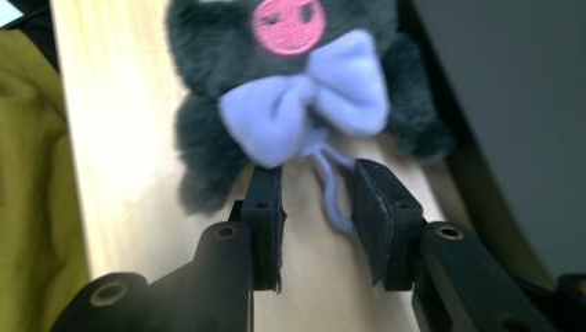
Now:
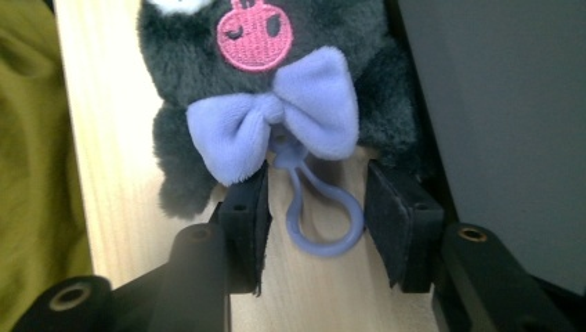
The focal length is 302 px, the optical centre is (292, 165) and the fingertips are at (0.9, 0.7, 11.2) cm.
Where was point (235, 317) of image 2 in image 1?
[257, 314]
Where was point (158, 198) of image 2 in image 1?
[176, 195]
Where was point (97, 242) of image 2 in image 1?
[98, 255]
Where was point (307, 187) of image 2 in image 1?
[336, 168]
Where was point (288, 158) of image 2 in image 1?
[313, 143]
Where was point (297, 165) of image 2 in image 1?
[323, 149]
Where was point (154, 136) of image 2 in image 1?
[175, 128]
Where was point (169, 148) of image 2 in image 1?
[195, 139]
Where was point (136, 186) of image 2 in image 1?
[143, 190]
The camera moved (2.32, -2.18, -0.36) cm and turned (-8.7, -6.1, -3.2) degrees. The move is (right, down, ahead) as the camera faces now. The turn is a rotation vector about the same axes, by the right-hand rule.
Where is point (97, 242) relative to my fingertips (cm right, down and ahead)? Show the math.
Match in image 1: (98, 255)
Lens distortion: small
Without the rotation = (98, 255) rotated by (8.7, 6.1, 3.2) degrees = (142, 194)
Shift in y = 194 - 242 = -48 px
Pixels from centre = 194 - 165 = 29 px
Depth = (focal length * move down - pixels from centre * move ahead) / shift = (302 * (-2.18) - 29 * (-0.36)) / (-48) = (-658.36 - (-10.44)) / (-48) = -647.92 / (-48) = 13.5 cm
Right of the camera = (x - centre x) * depth / focal length = (97 - 292) * 13.5 / 302 = -8.7 cm
Down from the camera = (y - centre y) * depth / focal length = (242 - 165) * 13.5 / 302 = 3.4 cm
Offset = (right, down, depth) - fingertips = (-8.7, 3.4, 13.5) - (0.9, 0.7, 11.2) = (-9.6, 2.7, 2.3) cm
Between the fingers? no
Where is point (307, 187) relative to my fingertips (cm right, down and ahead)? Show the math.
Match in image 1: (336, 168)
Lens distortion: small
Without the rotation = (336, 168) rotated by (8.7, 6.1, 3.2) degrees = (371, 125)
Shift in x = 371 - 307 = 64 px
Pixels from centre = 371 - 292 = 79 px
Depth = (focal length * move right - pixels from centre * move ahead) / shift = (302 * 2.32 - 79 * (-0.36)) / 64 = (700.64 - (-28.44)) / 64 = 729.08 / 64 = 11.4 cm
Right of the camera = (x - centre x) * depth / focal length = (307 - 292) * 11.4 / 302 = 0.6 cm
Down from the camera = (y - centre y) * depth / focal length = (187 - 165) * 11.4 / 302 = 0.8 cm
Offset = (right, down, depth) - fingertips = (0.6, 0.8, 11.4) - (0.9, 0.7, 11.2) = (-0.3, 0.1, 0.2) cm
Between the fingers? yes
